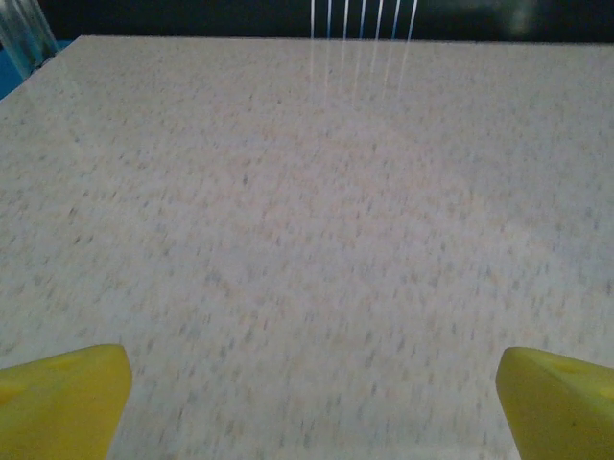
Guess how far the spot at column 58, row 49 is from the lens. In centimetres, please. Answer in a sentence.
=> From where the picture was taken, the spot at column 58, row 49 is about 44.6 centimetres away.
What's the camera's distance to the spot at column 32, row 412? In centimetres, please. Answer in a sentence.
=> Looking through the camera, the spot at column 32, row 412 is about 6.3 centimetres away.
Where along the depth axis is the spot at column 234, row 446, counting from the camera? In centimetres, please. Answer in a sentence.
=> From the viewpoint of this photo, the spot at column 234, row 446 is 13.8 centimetres away.
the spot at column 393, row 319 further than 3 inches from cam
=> yes
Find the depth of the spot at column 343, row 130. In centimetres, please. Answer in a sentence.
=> The distance between the lens and the spot at column 343, row 130 is 28.6 centimetres.
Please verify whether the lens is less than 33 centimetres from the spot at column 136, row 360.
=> yes
